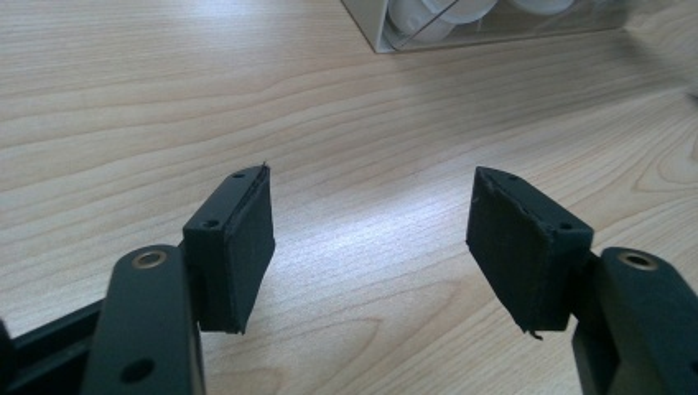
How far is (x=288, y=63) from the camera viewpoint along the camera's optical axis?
0.193 meters

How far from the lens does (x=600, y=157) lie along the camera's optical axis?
21.4 cm

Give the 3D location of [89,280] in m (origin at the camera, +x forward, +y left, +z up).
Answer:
(0.119, 0.087, -0.028)

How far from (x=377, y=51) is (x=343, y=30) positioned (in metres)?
0.026

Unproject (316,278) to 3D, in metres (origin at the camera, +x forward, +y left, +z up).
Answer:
(0.137, 0.012, -0.031)

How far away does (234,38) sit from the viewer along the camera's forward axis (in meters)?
0.193

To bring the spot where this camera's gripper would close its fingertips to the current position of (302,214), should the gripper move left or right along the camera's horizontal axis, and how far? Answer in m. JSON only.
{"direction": "left", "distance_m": 0.024}

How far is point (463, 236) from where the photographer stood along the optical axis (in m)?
0.163

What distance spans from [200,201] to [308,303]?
59 millimetres

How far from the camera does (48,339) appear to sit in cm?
6.0

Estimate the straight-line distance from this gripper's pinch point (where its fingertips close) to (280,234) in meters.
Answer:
0.051

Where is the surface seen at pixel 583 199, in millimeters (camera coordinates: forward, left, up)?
(193, -127, -1)

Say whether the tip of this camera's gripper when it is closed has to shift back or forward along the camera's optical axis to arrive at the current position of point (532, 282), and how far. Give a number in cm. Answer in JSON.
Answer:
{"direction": "back", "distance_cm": 3.0}

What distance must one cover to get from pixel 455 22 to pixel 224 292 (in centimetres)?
18.3

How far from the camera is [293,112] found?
0.577 ft

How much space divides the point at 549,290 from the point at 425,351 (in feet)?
0.227

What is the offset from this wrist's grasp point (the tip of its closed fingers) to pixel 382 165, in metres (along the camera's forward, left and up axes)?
(0.065, -0.011, 0.011)

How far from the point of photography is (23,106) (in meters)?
0.145

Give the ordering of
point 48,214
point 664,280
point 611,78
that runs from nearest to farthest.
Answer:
point 664,280
point 48,214
point 611,78

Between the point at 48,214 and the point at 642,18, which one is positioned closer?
the point at 48,214

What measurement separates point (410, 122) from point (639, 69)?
22.7cm

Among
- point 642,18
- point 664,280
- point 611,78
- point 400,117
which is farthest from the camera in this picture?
point 642,18

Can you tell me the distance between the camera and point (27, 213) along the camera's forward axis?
0.411ft

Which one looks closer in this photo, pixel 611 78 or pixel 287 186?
pixel 287 186

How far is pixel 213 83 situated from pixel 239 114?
23mm

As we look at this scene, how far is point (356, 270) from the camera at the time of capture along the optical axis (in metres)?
0.143

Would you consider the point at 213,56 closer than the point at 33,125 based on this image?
No
